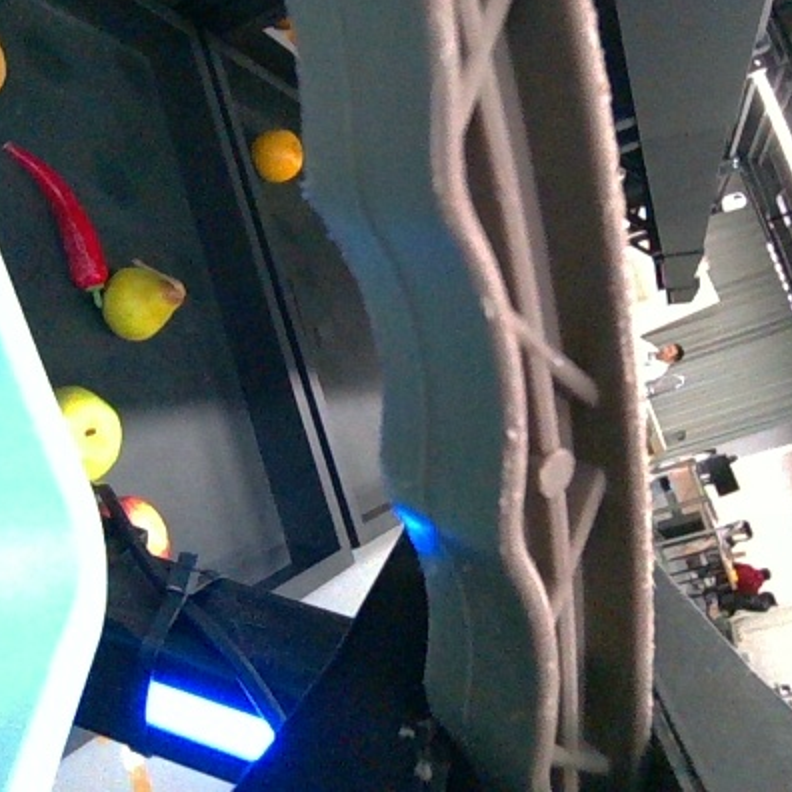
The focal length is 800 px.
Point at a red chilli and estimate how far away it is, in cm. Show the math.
Pixel: (59, 211)
Edges: (33, 155), (100, 287)
Span in the image = √((100 - 33)² + (287 - 155)²) = 148 px
Physical span ≈ 13.4 cm
Distance from the camera = focal length × physical span / span in the image = 800 × 13.4 / 148 = 72.4 cm
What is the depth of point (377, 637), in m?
0.070
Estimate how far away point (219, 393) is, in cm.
91.6
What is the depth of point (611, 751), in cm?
6.9
